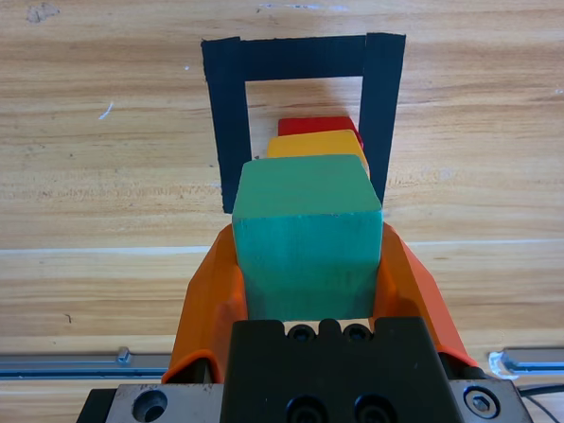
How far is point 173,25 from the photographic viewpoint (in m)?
0.18

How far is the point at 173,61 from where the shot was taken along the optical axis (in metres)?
0.19

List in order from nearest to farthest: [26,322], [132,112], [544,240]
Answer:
[132,112]
[544,240]
[26,322]

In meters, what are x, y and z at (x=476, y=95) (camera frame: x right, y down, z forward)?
(0.105, -0.063, 0.200)

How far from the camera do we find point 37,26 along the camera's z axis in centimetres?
18.4

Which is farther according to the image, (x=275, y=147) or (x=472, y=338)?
(x=472, y=338)

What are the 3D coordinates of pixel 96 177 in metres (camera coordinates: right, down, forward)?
(-0.115, -0.021, 0.228)

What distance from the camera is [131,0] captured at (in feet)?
0.58

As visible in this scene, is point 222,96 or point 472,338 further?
point 472,338

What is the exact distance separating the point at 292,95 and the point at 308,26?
3.4 cm

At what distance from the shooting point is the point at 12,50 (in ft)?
0.62

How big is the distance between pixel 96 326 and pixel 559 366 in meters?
0.38

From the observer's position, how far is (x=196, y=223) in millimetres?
246

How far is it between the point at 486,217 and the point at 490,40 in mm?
110

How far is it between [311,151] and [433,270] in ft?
0.54

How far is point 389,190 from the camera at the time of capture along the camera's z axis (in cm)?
23.2

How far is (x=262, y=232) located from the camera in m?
0.11

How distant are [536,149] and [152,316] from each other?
28.9 cm

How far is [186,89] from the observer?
0.20 metres

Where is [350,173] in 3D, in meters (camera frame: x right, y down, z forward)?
(0.022, -0.012, 0.120)

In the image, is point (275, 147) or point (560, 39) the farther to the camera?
point (560, 39)

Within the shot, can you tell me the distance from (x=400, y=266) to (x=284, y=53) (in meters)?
0.13

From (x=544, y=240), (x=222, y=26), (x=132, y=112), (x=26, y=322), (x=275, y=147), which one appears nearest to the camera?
(x=275, y=147)
